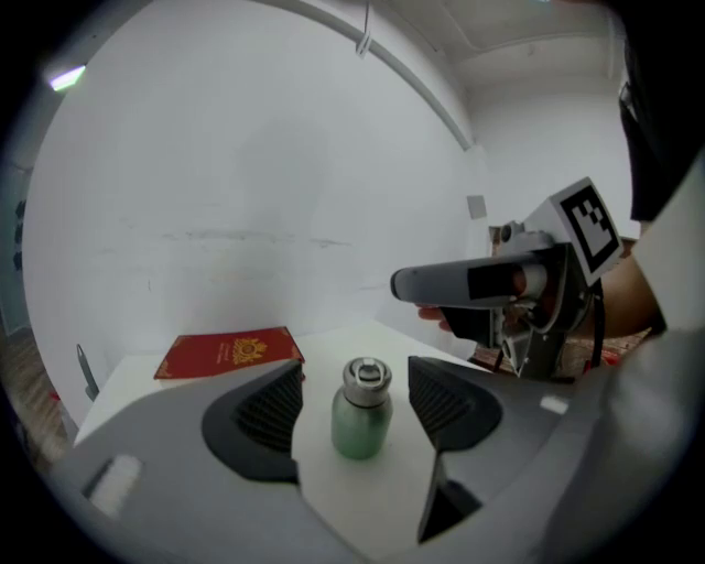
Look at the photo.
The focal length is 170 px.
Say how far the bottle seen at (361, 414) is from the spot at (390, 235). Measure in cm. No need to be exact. Just about 61 centimetres.
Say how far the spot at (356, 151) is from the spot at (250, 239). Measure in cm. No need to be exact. Just about 45 centimetres.
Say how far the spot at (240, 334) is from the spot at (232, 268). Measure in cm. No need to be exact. Just about 16 centimetres.
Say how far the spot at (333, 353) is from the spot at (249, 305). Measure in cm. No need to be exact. Just about 25 centimetres.
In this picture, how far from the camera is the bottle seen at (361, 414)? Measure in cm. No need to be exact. 14 centimetres from the camera.
